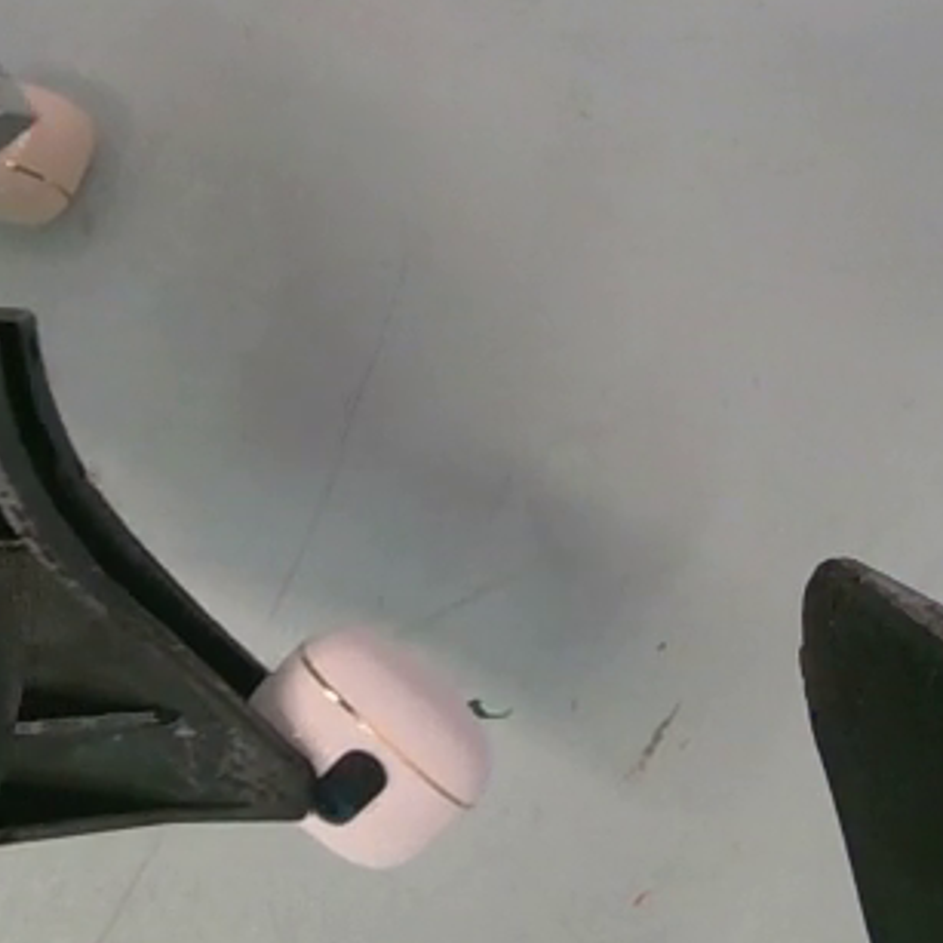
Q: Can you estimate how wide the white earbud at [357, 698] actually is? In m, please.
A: 0.035 m
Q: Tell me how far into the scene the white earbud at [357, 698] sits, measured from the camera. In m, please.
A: 0.284 m
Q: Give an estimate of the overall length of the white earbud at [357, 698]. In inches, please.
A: 2.0 in
